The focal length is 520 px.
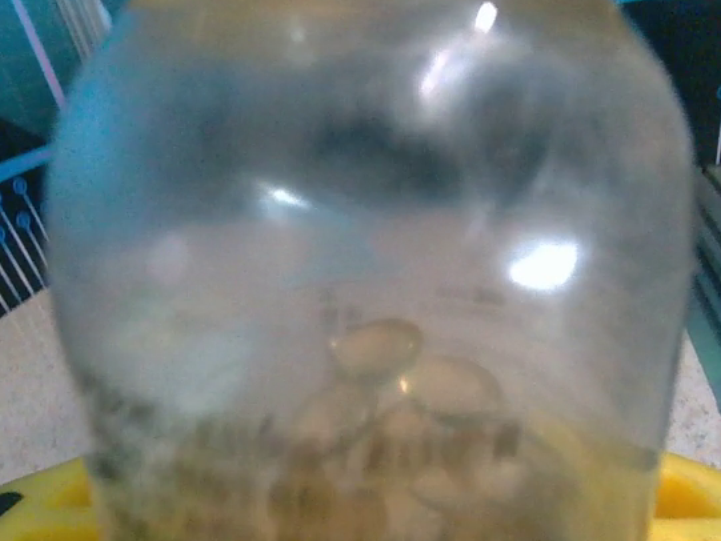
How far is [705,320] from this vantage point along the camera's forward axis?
0.38 m

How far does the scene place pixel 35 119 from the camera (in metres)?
0.66

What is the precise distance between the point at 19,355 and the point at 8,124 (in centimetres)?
29.2

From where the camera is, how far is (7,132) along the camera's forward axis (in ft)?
2.06

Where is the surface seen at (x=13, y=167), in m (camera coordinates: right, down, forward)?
(-0.423, -0.126, 0.636)

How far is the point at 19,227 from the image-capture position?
640mm

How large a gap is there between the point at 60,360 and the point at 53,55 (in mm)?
428

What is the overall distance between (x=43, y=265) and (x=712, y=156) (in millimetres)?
831

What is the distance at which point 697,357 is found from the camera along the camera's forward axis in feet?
1.12

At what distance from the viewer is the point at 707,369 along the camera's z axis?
0.33 metres

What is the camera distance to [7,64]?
0.63 metres

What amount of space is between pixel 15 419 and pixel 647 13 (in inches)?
28.31

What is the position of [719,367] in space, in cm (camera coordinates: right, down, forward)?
(23.6, 6.4, 33.3)

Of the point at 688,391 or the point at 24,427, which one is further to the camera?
the point at 24,427

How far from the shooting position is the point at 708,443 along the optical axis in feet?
0.93
